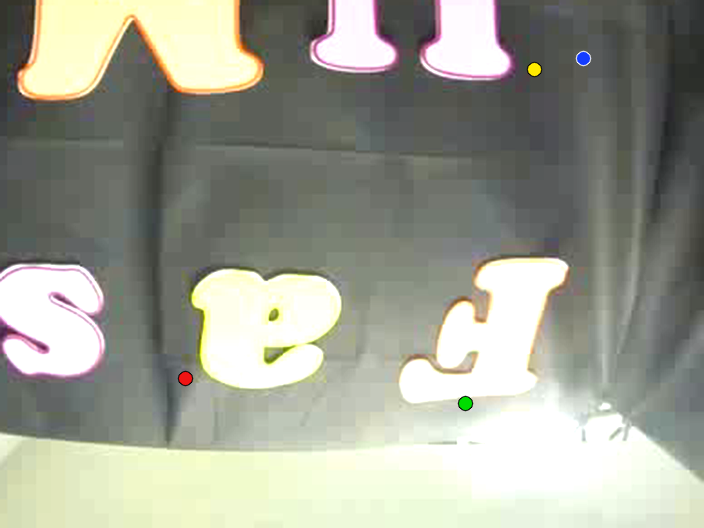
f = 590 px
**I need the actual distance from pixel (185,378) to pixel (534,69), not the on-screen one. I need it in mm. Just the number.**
784

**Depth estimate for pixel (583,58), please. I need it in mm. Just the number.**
832

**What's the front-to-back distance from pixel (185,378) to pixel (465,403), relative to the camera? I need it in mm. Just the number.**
154

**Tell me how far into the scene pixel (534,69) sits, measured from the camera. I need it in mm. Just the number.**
823

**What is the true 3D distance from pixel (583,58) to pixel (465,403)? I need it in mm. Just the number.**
718

